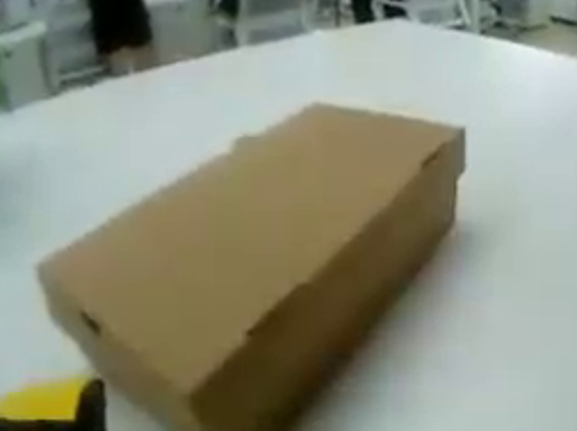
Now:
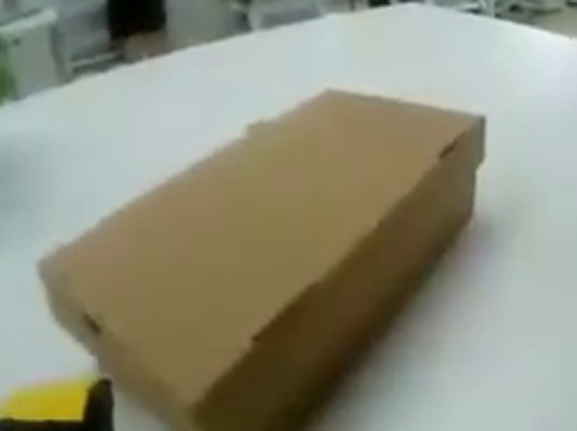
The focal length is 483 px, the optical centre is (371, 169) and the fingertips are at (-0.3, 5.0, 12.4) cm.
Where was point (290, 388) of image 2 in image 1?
[276, 392]
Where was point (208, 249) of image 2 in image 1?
[200, 253]
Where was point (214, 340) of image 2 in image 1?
[208, 336]
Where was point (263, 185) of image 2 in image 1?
[251, 194]
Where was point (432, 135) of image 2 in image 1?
[414, 146]
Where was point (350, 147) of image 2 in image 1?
[333, 159]
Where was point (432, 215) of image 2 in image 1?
[413, 224]
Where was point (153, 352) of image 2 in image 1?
[149, 348]
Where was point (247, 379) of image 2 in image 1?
[239, 375]
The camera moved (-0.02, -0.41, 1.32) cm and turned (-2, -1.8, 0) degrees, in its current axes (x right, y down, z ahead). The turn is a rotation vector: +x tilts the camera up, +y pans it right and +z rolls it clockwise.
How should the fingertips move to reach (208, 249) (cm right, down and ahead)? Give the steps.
Match in image 1: (200, 253)
Lens distortion: too large to triangulate
Depth ~ 24.3 cm
Right of the camera ~ -8.6 cm
Down from the camera ~ 4.3 cm
From the fingertips = (right, down, depth) - fingertips = (-8.6, 4.3, 24.3) - (-0.3, 5.0, 12.4) = (-8.3, -0.7, 11.9) cm
Between the fingers? no
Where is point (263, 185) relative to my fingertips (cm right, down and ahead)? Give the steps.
Match in image 1: (251, 194)
Lens distortion: small
With the camera's turn undone = (251, 194) rotated by (2, 1.8, 0) degrees = (267, 177)
Disparity in y = 177 - 185 = -8 px, too small to triangulate
Depth ~ 29.8 cm
Right of the camera = (x - centre x) * depth / focal length = (263 - 371) * 29.8 / 483 = -6.7 cm
Down from the camera = (y - centre y) * depth / focal length = (185 - 169) * 29.8 / 483 = 1.0 cm
From the fingertips = (right, down, depth) - fingertips = (-6.7, 1.0, 29.8) - (-0.3, 5.0, 12.4) = (-6.4, -4.0, 17.4) cm
Between the fingers? no
